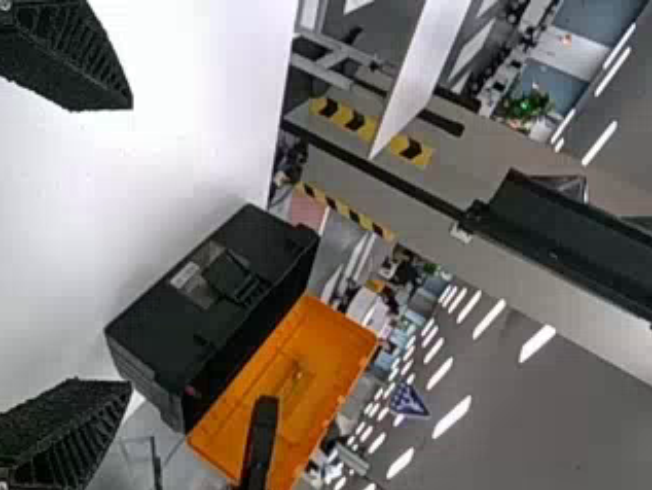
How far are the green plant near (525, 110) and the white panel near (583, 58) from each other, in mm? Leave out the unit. 2194
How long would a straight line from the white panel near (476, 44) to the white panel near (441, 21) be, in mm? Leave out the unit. 6595
